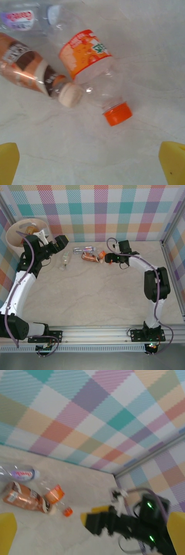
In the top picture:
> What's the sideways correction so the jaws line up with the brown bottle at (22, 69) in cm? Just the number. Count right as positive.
-8.5
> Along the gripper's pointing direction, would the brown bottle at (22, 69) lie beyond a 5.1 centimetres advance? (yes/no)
yes
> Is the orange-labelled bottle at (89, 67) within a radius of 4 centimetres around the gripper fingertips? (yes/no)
no
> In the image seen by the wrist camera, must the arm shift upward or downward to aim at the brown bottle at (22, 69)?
up
